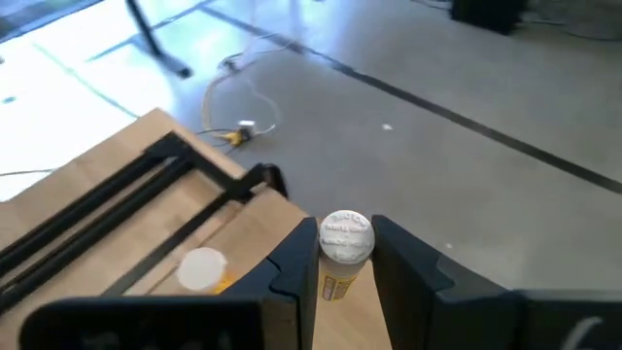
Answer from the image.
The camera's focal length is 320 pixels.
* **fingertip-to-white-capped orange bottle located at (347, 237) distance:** 1.5 centimetres
